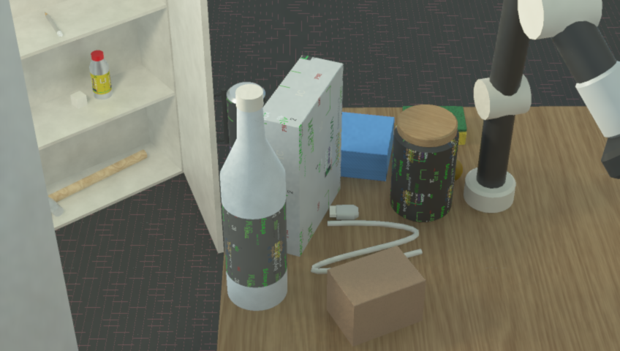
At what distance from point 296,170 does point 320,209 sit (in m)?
0.141

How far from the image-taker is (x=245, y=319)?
1314mm

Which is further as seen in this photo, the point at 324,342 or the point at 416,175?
the point at 416,175

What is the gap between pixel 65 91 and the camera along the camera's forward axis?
263.2 cm

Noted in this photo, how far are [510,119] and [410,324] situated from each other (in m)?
0.301

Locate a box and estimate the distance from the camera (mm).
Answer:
[366,145], 1511 mm

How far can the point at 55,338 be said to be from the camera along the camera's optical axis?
1833mm

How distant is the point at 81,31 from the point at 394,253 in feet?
4.332

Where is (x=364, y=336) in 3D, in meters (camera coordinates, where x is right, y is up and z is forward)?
(0.065, -0.192, 1.277)

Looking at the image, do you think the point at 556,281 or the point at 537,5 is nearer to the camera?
the point at 537,5

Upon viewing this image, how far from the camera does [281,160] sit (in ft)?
4.302

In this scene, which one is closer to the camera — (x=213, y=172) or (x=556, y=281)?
(x=556, y=281)

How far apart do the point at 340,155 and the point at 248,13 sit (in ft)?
6.735

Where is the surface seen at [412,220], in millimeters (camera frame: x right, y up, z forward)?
(139, -61, 1448)

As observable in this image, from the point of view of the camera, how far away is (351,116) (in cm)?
156.6

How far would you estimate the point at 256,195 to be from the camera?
47.64 inches

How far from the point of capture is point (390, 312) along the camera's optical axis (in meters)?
1.273

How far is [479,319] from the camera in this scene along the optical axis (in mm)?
1313
